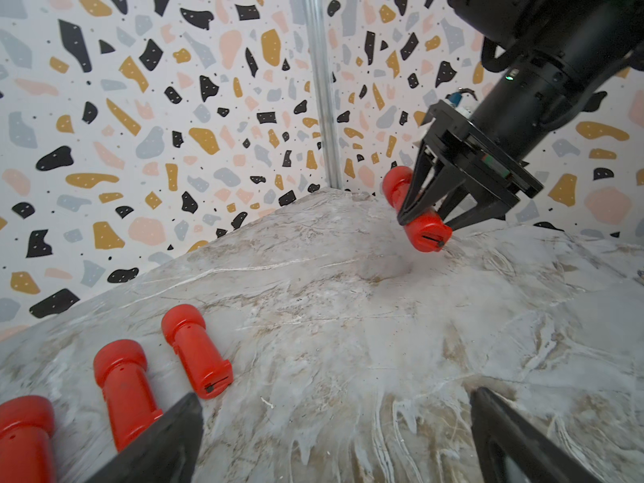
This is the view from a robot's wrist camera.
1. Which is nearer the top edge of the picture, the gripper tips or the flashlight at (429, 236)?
The flashlight at (429, 236) is nearer the top of the picture than the gripper tips.
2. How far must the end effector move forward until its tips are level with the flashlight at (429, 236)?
Roughly 17.8 centimetres.
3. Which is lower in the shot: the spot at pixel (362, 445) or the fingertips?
The spot at pixel (362, 445) is lower in the shot.
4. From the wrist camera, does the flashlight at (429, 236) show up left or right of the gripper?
The flashlight at (429, 236)? right.
